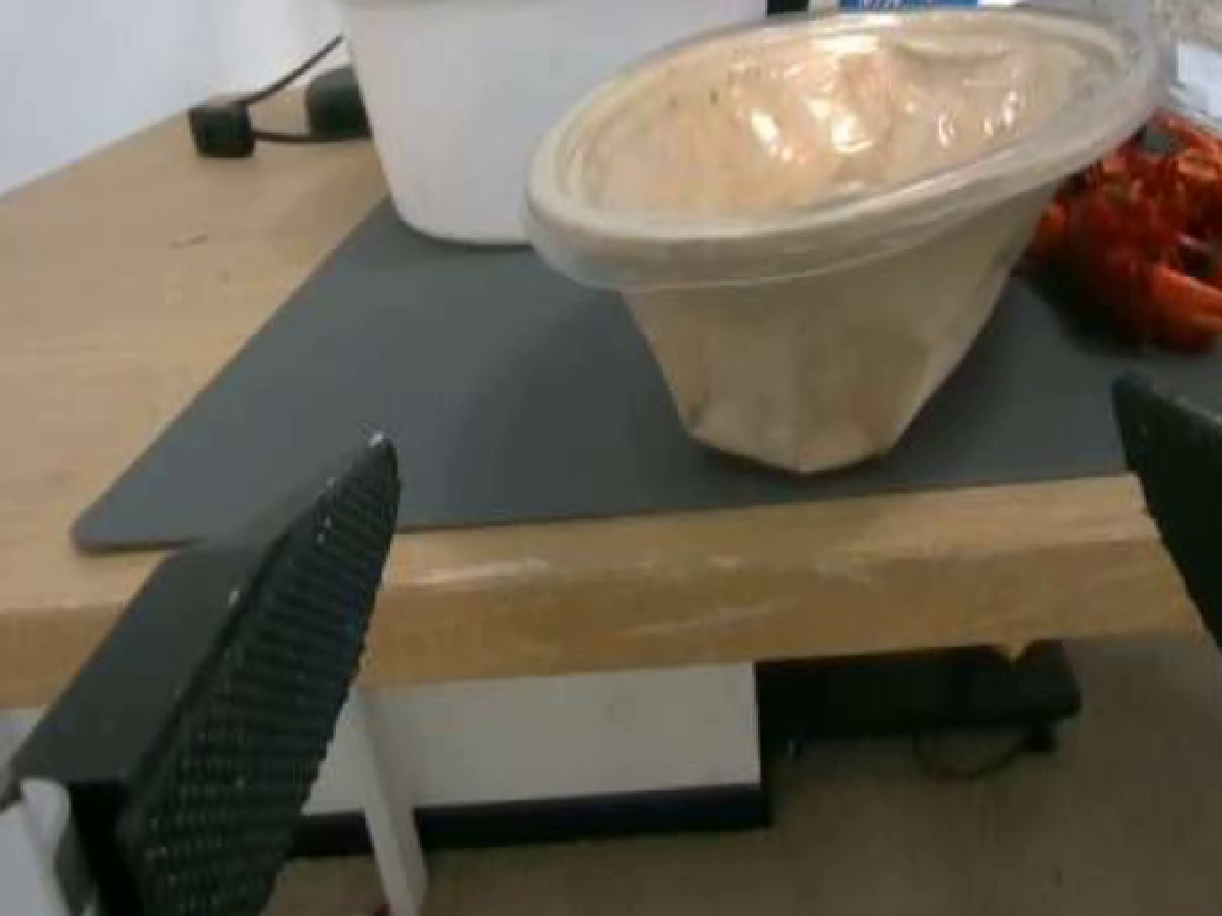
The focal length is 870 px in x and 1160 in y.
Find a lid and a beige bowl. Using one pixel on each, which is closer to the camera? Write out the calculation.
Lid: at (811, 141), depth: about 29.6 cm
Beige bowl: at (852, 239), depth: about 15.4 cm
Compare the depths: 15.4 < 29.6
Answer: beige bowl
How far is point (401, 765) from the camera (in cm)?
104.9
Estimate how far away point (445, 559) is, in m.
0.211
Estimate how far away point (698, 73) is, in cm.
28.3
